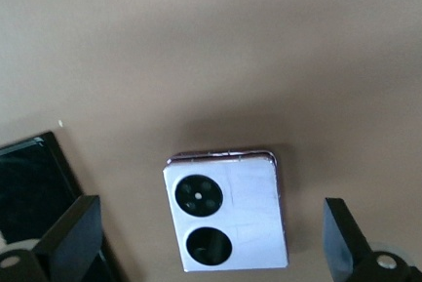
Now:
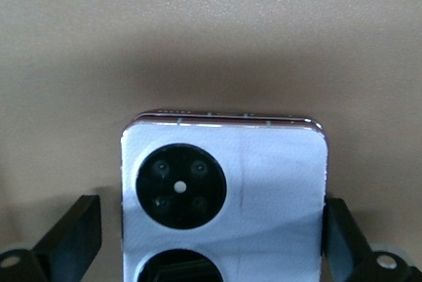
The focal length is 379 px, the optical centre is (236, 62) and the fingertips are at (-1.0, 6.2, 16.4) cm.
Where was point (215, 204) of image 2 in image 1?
[218, 202]
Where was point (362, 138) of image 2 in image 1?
[300, 156]
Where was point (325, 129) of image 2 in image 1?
[277, 155]
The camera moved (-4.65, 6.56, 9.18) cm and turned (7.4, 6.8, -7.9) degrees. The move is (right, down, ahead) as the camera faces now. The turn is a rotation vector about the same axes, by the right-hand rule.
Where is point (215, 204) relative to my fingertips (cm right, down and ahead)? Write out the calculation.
In image 1: (218, 202)
Lens distortion: small
With the camera's turn undone = (218, 202) rotated by (-7.4, -6.8, 7.9) degrees = (146, 256)
Parallax in x = 146 − 215 = -69 px
Pixels from centre = 146 − 236 = -90 px
Depth = (focal length × move right − pixels from centre × move ahead) / parallax = (379 × (-4.65) − (-90) × 9.18) / (-69) = (-1762.35 − (-826.2)) / (-69) = -936.15 / (-69) = 13.6 cm
Right of the camera = (x − centre x) × depth / focal length = (215 − 236) × 13.6 / 379 = -0.8 cm
Down from the camera = (y − centre y) × depth / focal length = (204 − 62) × 13.6 / 379 = 5.1 cm
Offset = (right, down, depth) − fingertips = (-0.8, 5.1, 13.6) − (-1.0, 6.2, 16.4) = (0.2, -1.1, -2.8) cm
Between the fingers? maybe
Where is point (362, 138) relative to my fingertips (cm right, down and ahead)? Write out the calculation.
In image 1: (300, 156)
Lens distortion: small
With the camera's turn undone = (300, 156) rotated by (-7.4, -6.8, 7.9) degrees = (239, 214)
Parallax in x = 239 − 362 = -123 px
Pixels from centre = 239 − 236 = 3 px
Depth = (focal length × move right − pixels from centre × move ahead) / parallax = (379 × (-4.65) − 3 × 9.18) / (-123) = (-1762.35 − 27.54) / (-123) = -1789.89 / (-123) = 14.6 cm
Right of the camera = (x − centre x) × depth / focal length = (362 − 236) × 14.6 / 379 = 4.9 cm
Down from the camera = (y − centre y) × depth / focal length = (138 − 62) × 14.6 / 379 = 2.9 cm
Offset = (right, down, depth) − fingertips = (4.9, 2.9, 14.6) − (-1.0, 6.2, 16.4) = (5.9, -3.3, -1.8) cm
Between the fingers? no
